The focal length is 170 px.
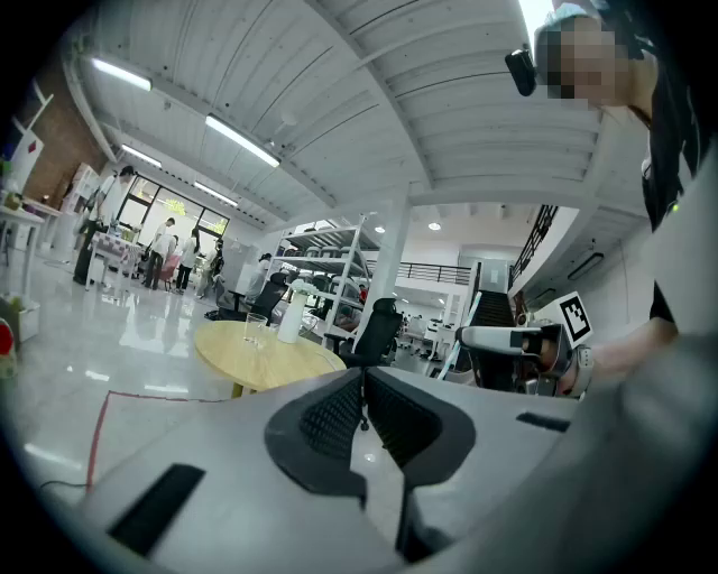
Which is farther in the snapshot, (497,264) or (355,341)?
(497,264)

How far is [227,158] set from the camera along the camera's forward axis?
2.322 m

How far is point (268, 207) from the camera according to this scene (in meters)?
3.981

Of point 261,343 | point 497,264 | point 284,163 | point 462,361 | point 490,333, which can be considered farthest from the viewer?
point 497,264

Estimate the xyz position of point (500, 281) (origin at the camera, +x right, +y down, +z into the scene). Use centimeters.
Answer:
(577.6, -14.7, 585.1)

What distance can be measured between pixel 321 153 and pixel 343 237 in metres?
1.349

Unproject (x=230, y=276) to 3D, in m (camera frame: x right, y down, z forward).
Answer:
(-4.191, -0.295, 4.669)

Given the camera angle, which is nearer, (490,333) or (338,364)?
(490,333)

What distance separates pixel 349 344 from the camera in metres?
2.096

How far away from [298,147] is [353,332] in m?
2.804

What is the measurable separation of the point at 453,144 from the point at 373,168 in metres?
1.180

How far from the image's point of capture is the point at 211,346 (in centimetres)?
41.3

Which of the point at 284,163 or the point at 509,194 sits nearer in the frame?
the point at 509,194

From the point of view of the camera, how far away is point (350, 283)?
198.3cm

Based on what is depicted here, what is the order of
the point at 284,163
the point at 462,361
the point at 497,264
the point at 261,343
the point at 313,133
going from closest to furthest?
the point at 261,343, the point at 313,133, the point at 284,163, the point at 462,361, the point at 497,264

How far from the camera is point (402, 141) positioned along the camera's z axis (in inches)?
58.33

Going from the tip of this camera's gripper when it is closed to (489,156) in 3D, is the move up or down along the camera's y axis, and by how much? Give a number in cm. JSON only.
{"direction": "up", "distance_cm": 153.0}

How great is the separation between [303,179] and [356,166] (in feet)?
3.390

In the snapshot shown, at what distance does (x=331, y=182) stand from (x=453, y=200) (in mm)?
2057

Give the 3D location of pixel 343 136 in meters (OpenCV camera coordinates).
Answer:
(-0.218, -1.906, 1.742)

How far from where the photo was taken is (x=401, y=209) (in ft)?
7.356

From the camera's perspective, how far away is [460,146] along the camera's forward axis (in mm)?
1422

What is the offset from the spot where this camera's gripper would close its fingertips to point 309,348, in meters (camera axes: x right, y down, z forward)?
(-0.259, 0.250, 0.664)

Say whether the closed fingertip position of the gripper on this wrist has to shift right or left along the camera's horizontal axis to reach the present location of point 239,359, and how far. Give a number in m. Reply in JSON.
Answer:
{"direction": "left", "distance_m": 0.382}

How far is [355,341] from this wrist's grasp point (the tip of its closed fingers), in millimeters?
2083

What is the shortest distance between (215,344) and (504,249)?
8.612 metres

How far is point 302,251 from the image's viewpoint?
8.967ft
